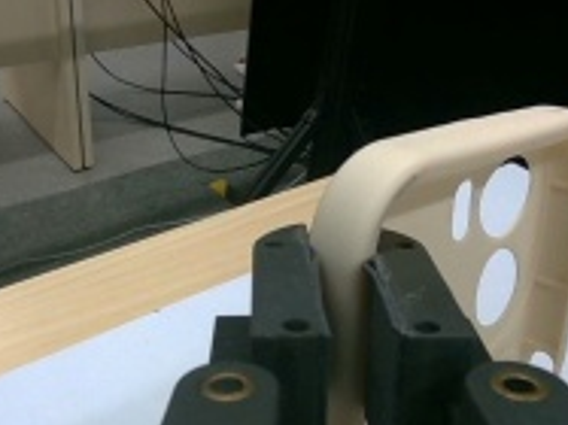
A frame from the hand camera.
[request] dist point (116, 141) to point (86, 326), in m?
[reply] 1.62 m
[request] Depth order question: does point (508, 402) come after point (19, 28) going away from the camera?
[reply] No
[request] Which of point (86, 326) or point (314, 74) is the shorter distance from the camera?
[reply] Point (86, 326)
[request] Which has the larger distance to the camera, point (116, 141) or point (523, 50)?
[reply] Point (116, 141)
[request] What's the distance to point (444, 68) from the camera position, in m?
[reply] 1.38 m
